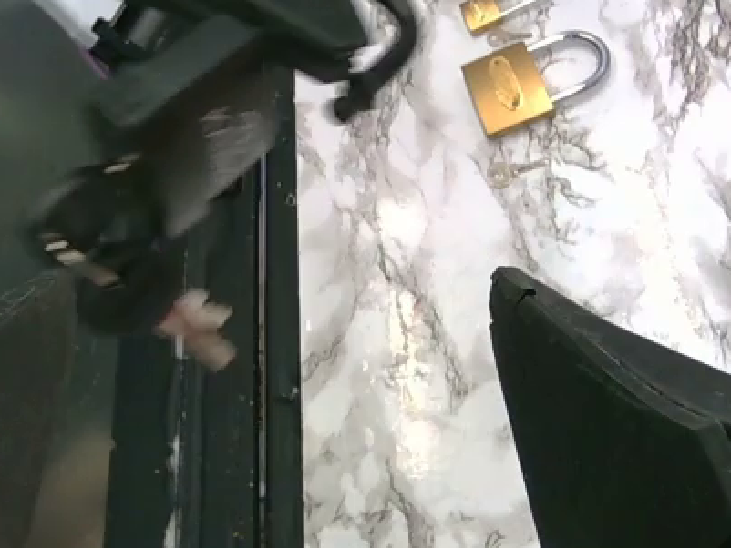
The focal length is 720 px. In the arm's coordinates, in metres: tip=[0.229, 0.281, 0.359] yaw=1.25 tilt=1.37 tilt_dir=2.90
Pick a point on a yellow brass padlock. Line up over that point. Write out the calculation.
Yellow brass padlock: at (505, 81)
Where the gripper would land: (513, 466)
Gap right in the image ≈ 0.034 m
Gap up in the image ≈ 0.265 m
Image right, in the arm's axes = (cos(yaw), sin(yaw)) = (cos(1.25), sin(1.25)) = (0.315, 0.949)
Image up, in the arm's axes = (-sin(yaw), cos(yaw)) = (-0.949, 0.315)
Move = gap right × image right + gap up × image up = 0.034 × (0.315, 0.949) + 0.265 × (-0.949, 0.315) = (-0.241, 0.116) m
Goal = tip + move = (0.229, 0.281) + (-0.241, 0.116) = (-0.012, 0.397) m
Length of the move = √((-0.241)² + 0.116²) = 0.267 m
Lined up before moving (within 0.02 m)? 0.267 ≥ 0.02, so no
